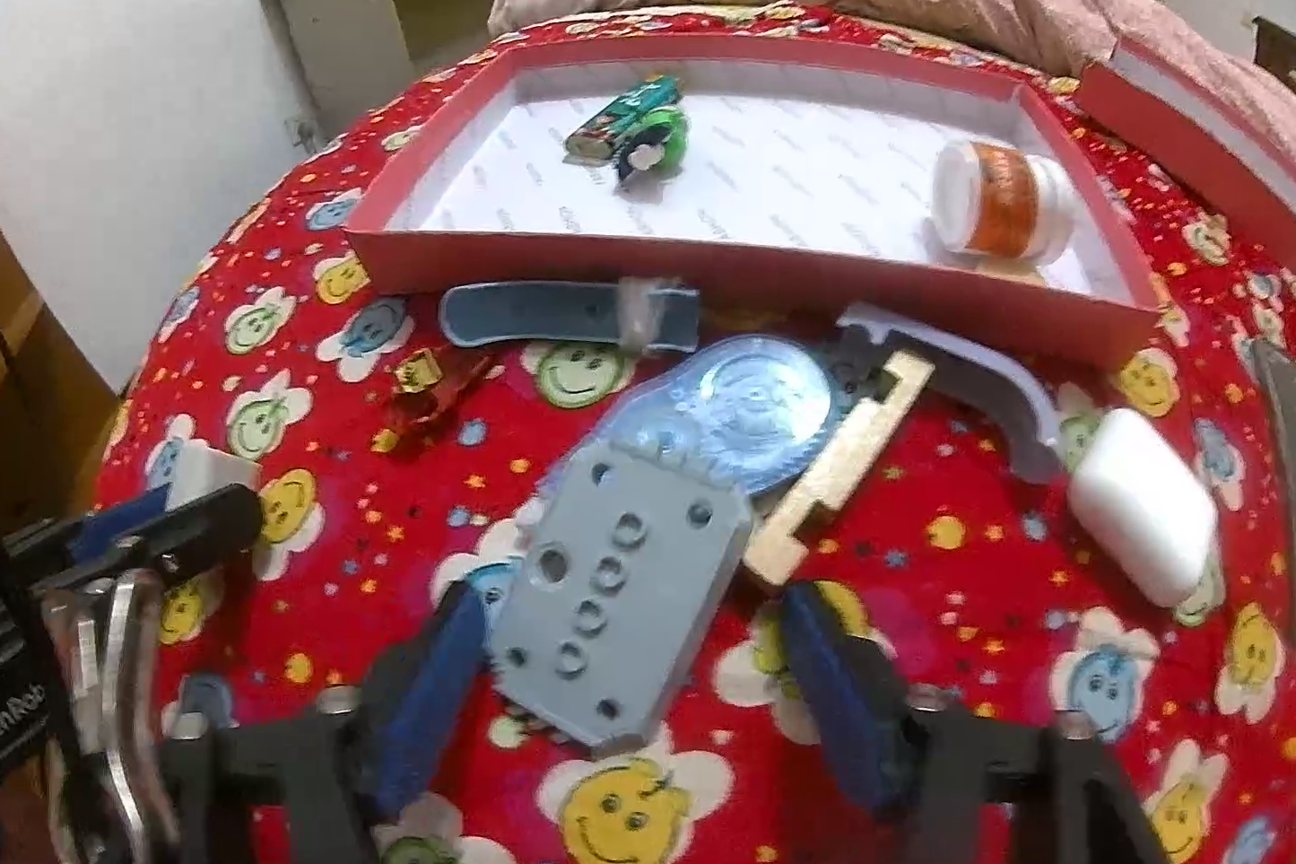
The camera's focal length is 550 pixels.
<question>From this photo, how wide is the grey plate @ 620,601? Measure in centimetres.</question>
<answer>4.4 cm</answer>
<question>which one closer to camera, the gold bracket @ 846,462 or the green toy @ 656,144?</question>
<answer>the gold bracket</answer>
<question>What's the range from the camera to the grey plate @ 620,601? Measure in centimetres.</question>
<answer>11.2 cm</answer>
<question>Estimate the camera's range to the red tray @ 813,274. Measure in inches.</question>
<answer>5.4 in</answer>
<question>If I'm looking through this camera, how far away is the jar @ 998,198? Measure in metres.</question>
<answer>0.134 m</answer>
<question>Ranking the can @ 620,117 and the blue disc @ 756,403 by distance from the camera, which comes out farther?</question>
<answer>the can</answer>
